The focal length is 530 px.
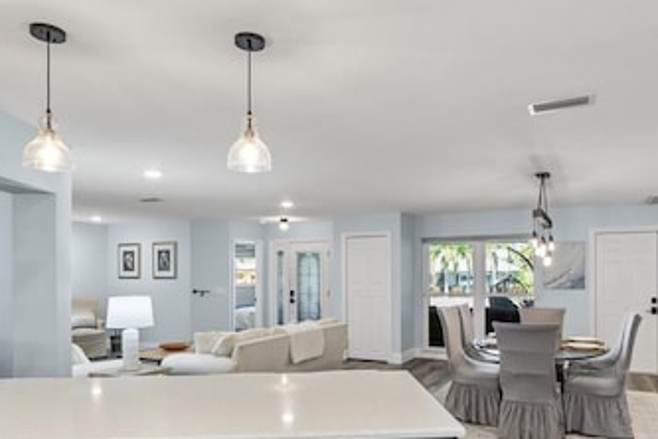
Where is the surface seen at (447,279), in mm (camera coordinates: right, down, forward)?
(1933, 997, 8392)

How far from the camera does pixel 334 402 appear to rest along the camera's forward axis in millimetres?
2021

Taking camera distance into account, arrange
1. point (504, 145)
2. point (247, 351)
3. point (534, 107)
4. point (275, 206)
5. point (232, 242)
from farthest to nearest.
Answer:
1. point (232, 242)
2. point (275, 206)
3. point (247, 351)
4. point (504, 145)
5. point (534, 107)

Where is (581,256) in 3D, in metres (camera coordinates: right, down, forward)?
(3.53, 0.53, 7.17)

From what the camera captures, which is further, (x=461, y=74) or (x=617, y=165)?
(x=617, y=165)

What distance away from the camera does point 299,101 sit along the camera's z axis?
9.97 feet

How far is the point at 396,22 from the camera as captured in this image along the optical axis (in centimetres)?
210

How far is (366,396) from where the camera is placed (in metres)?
2.12

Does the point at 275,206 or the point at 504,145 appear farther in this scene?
the point at 275,206

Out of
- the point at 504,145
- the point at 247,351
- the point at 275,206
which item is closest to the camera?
the point at 504,145

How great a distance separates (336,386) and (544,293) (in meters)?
5.87

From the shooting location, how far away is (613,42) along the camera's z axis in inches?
87.8

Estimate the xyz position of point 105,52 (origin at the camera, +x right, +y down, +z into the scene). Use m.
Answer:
(-0.96, -0.71, 2.41)

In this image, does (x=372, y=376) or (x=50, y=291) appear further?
(x=50, y=291)

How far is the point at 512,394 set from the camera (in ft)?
13.7

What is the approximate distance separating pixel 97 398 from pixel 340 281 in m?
6.60

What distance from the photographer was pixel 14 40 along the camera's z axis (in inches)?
91.1

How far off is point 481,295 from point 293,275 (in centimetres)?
351

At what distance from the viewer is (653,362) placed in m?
6.66

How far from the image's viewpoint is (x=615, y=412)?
4200mm

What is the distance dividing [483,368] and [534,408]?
680mm

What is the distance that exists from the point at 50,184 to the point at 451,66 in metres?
2.68

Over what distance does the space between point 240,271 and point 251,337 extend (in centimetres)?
414
